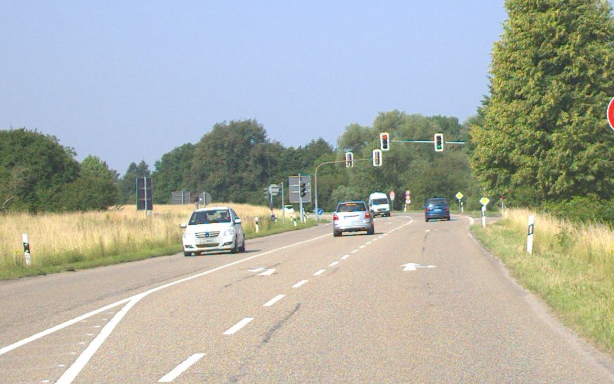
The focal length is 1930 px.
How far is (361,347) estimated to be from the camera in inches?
783

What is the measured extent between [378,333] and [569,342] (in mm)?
2394

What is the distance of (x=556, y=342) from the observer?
68.2ft

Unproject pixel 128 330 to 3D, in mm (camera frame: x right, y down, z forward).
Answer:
(-2107, 1626, 22817)

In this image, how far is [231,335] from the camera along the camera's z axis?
858 inches

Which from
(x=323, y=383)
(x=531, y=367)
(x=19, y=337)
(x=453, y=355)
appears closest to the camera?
(x=323, y=383)

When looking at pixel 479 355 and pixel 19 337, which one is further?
pixel 19 337

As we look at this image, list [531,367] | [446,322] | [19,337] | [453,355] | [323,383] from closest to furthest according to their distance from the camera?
[323,383]
[531,367]
[453,355]
[19,337]
[446,322]

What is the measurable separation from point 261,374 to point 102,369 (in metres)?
1.61

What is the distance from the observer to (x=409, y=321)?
79.8ft

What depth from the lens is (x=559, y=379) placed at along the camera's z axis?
1640cm

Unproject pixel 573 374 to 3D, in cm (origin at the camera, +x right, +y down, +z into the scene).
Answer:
(235, 160, 1693)

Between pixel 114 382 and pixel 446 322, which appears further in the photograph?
pixel 446 322

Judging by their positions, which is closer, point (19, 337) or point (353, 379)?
point (353, 379)

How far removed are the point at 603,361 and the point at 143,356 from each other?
4530 millimetres

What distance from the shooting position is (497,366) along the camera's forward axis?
17709 millimetres

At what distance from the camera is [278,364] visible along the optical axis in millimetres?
18115

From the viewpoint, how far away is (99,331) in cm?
2293

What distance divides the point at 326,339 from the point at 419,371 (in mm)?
4444

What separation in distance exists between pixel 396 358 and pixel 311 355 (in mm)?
969

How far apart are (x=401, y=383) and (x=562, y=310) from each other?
10586 mm

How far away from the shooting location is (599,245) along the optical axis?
46.4 meters

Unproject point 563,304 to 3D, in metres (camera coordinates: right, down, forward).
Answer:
(3.65, 1.60, 27.38)
